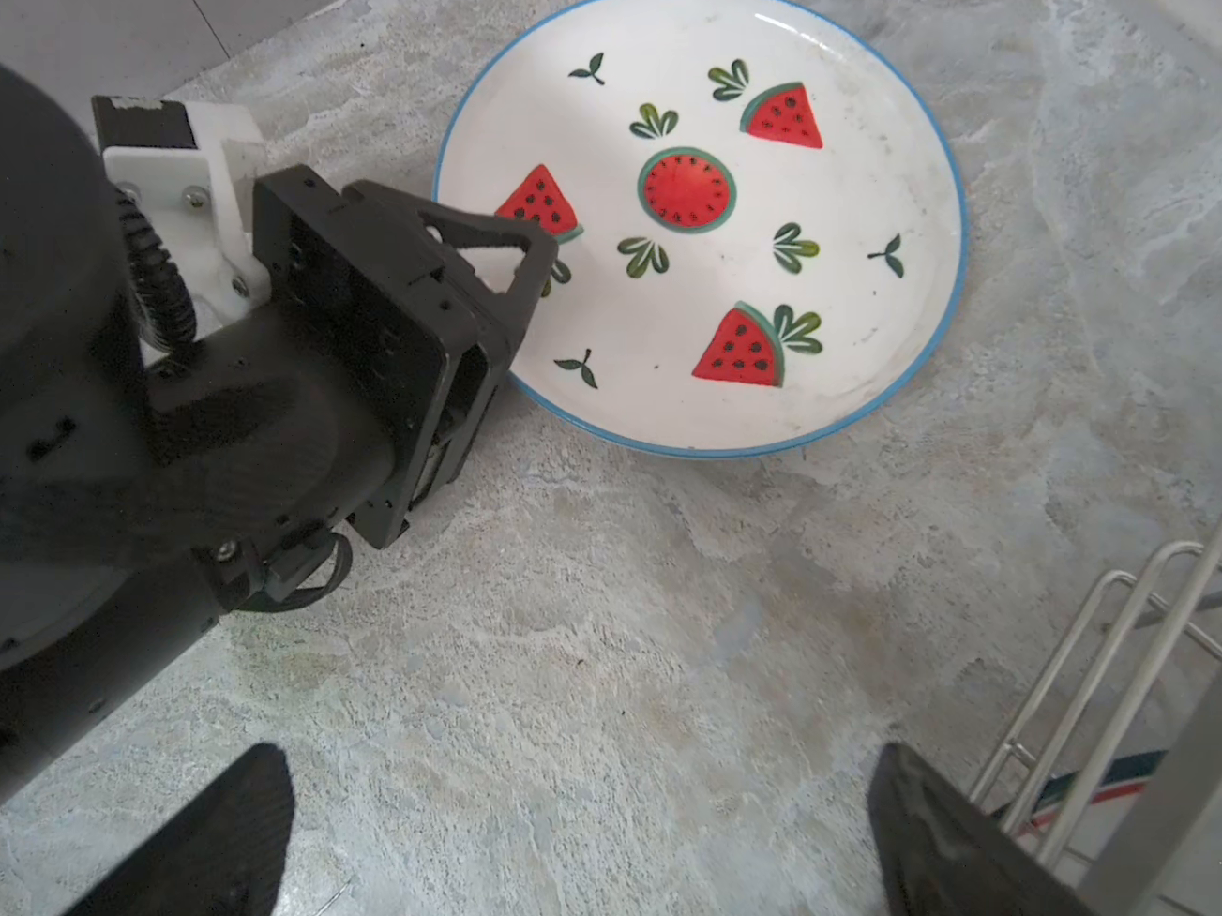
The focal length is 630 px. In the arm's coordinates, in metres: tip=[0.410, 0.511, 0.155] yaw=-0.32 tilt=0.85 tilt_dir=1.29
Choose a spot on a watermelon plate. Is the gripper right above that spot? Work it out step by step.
Watermelon plate: at (700, 223)
Where the gripper would land: (572, 735)
Gap right in the image: about 0.056 m
Gap up in the image: about 0.180 m
Image right, in the arm's axes = (cos(yaw), sin(yaw)) = (cos(-0.32), sin(-0.32)) = (0.949, -0.315)
Image up, in the arm's axes = (-sin(yaw), cos(yaw)) = (0.315, 0.949)
Move = gap right * image right + gap up * image up = 0.056 * (0.949, -0.315) + 0.180 * (0.315, 0.949) = (0.110, 0.153) m
New position = tip + move = (0.410, 0.511) + (0.110, 0.153) = (0.520, 0.664) m
Distance to move = sqrt(0.110^2 + 0.153^2) = 0.188 m
Lined up (within 0.02 m)? 0.188 >= 0.02, so no
